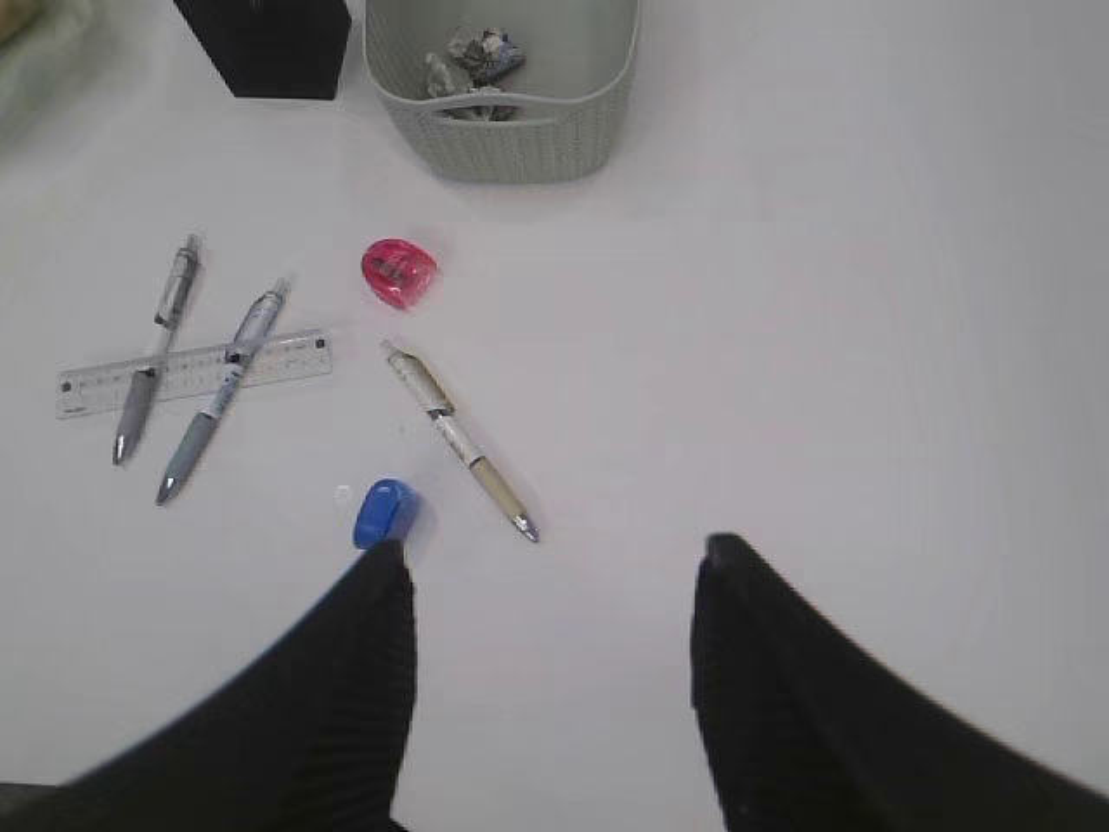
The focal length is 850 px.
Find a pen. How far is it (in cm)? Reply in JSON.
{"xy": [406, 364], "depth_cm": 49.1}
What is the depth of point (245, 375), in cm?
50.3
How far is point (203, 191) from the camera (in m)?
0.556
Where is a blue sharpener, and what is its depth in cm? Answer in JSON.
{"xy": [390, 507], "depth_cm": 43.4}
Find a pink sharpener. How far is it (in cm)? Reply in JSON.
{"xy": [399, 269], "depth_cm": 50.7}
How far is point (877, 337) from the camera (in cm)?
48.2
